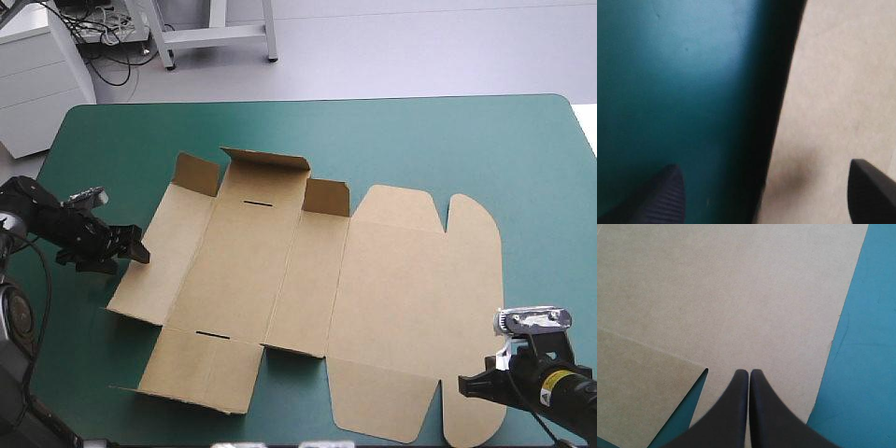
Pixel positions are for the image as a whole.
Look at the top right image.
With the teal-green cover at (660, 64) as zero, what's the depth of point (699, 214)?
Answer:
The extra depth of point (699, 214) over the teal-green cover at (660, 64) is 2.6 centimeters.
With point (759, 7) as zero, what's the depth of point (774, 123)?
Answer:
The extra depth of point (774, 123) over point (759, 7) is 2.0 centimeters.
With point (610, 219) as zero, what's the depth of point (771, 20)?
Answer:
The extra depth of point (771, 20) over point (610, 219) is 4.9 centimeters.
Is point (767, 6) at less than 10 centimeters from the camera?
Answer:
no
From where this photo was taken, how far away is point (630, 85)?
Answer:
The camera sees point (630, 85) at a depth of 12.0 centimeters.
